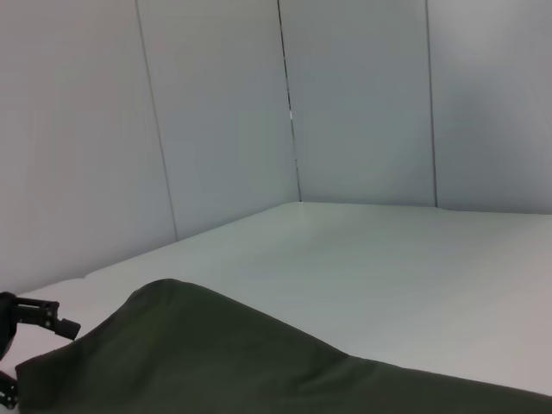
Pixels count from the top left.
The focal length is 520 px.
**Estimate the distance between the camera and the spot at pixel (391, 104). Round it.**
44 inches.

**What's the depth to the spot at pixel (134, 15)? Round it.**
40 inches.

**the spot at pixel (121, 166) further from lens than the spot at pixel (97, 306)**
Yes.

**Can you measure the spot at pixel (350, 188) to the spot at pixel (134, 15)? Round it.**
24 inches.

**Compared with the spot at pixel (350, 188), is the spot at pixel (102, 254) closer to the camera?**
Yes.

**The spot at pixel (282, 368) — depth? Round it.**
20 inches.

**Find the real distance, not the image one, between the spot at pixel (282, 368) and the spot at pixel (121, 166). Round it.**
25 inches.

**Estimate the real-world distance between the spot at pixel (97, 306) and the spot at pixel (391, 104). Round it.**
28 inches.

